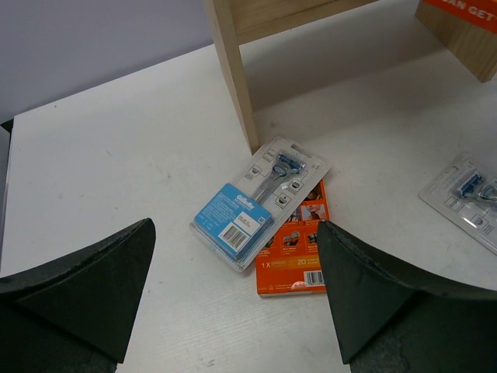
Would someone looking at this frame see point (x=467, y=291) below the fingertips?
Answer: yes
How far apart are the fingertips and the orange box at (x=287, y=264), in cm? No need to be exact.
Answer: 24 cm
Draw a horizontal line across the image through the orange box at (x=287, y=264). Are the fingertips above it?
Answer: yes
